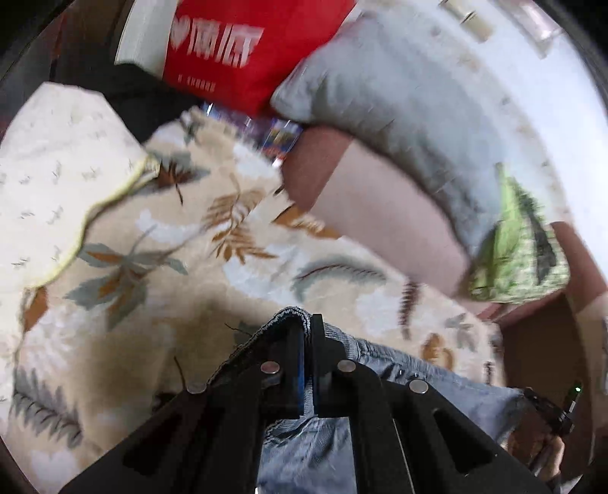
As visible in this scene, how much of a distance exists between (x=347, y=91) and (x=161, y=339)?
17.58 inches

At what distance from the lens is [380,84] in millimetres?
312

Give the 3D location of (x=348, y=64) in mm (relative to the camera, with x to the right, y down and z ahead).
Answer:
(82, -354, 302)

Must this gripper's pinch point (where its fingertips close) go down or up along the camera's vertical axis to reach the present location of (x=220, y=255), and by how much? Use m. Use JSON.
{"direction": "up", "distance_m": 0.042}

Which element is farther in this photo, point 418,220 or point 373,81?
point 418,220

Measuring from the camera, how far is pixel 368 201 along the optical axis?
0.445 m

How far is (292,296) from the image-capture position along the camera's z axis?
306 millimetres

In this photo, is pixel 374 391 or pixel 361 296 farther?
pixel 361 296

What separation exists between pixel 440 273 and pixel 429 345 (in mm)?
205

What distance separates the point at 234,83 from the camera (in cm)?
30.8

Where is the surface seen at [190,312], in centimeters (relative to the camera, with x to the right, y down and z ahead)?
(-11.7, 5.4, 22.0)

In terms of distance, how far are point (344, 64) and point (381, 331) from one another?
470 mm

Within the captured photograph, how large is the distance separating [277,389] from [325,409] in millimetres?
18

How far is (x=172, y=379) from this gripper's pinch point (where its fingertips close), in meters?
0.146

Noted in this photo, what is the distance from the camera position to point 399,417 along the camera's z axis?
61 mm

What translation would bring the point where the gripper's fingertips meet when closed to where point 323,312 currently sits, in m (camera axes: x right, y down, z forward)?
(0.028, 0.036, 0.183)

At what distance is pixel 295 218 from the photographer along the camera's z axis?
0.416 metres

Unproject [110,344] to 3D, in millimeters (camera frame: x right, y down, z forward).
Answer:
(-180, 78, 152)

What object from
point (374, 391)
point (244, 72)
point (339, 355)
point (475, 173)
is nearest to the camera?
point (374, 391)

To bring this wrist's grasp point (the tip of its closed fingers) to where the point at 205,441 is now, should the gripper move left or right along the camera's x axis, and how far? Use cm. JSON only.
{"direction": "left", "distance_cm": 2.8}

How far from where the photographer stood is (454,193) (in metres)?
0.394

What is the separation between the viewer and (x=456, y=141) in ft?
1.131

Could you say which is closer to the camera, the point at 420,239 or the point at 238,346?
the point at 238,346

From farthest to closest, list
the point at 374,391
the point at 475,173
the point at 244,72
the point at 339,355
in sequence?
the point at 475,173 → the point at 244,72 → the point at 339,355 → the point at 374,391

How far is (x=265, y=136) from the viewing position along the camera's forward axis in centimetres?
40.4

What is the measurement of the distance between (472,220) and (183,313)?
1.846 feet

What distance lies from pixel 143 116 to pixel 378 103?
1.317 feet
